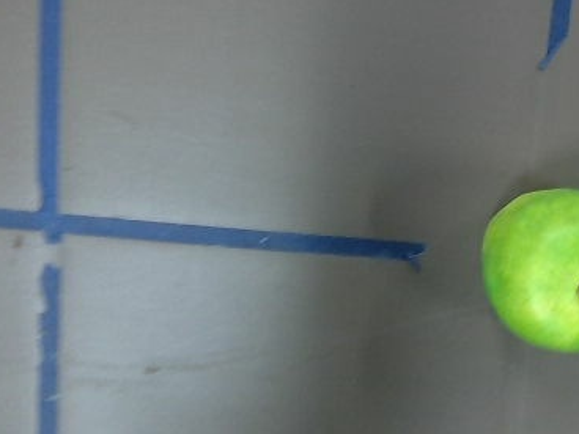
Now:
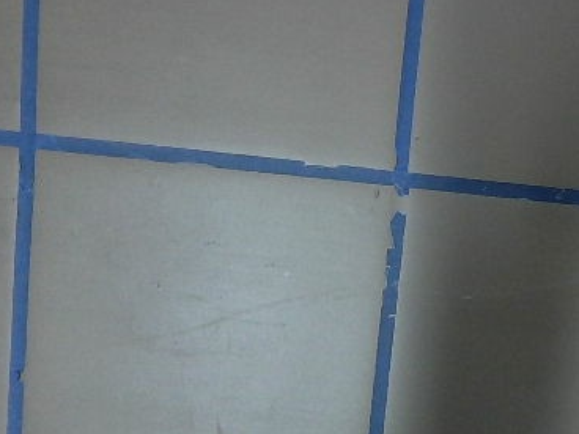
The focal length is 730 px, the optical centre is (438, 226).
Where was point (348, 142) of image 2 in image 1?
out of view
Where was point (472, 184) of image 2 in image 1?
[150, 228]
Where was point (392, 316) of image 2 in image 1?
[54, 400]
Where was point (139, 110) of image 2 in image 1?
out of view
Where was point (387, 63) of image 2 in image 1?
[23, 70]
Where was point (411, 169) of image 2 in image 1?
[65, 209]
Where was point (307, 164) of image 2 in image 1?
out of view
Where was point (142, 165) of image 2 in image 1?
out of view
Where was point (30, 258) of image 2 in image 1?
out of view
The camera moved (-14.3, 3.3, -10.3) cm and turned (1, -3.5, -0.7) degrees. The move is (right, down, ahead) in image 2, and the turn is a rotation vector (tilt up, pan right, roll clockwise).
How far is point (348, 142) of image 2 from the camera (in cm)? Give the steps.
Match in image 1: out of view, so can't triangulate
Depth by eye ~ 46.8 cm
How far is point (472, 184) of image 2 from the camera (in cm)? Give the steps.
Match in image 1: (150, 228)
Lens distortion: small
Corrected for the turn = (150, 228) rotated by (-1, 3.5, 0.7) degrees = (200, 237)
Disparity in x = 200 - 472 = -272 px
Pixels from centre = 200 - 438 = -238 px
Depth = (focal length * move right - pixels from centre * move ahead) / disparity = (730 * (-14.3) - (-238) * (-10.3)) / (-272) = (-10439 - 2451.4) / (-272) = -12890.4 / (-272) = 47.4 cm
